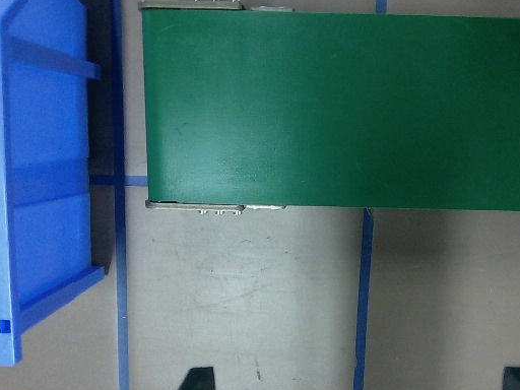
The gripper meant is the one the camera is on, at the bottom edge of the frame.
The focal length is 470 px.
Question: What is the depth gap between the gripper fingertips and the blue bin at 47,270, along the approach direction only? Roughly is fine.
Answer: 0.22 m more.

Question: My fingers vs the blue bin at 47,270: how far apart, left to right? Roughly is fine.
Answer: 0.24 m left, more or less.

